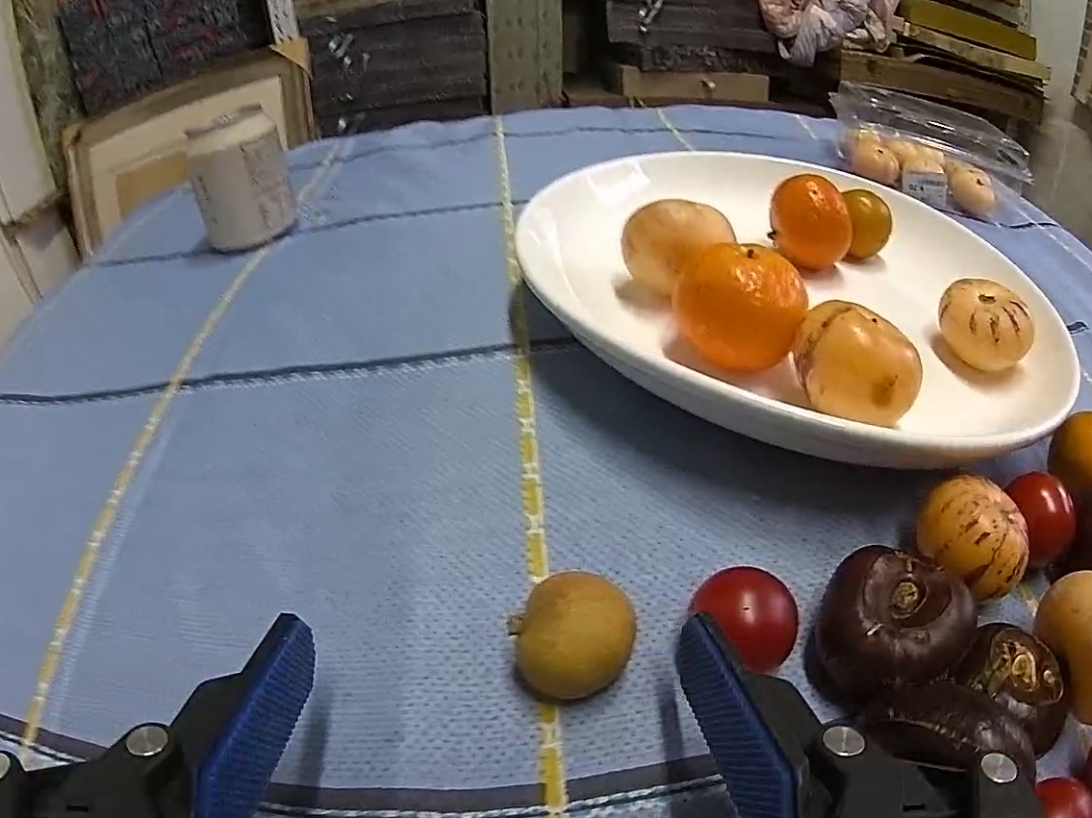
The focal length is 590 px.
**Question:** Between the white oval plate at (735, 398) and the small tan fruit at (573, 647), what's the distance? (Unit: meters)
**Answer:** 0.076 meters

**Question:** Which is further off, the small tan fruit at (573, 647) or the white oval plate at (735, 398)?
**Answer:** The white oval plate, I'd say.

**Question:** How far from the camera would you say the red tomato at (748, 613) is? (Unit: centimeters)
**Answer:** About 11.8 centimeters from the camera.

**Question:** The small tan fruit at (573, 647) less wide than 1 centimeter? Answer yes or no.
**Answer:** no

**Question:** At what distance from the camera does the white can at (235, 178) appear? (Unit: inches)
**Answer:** Somewhere near 12.0 inches.

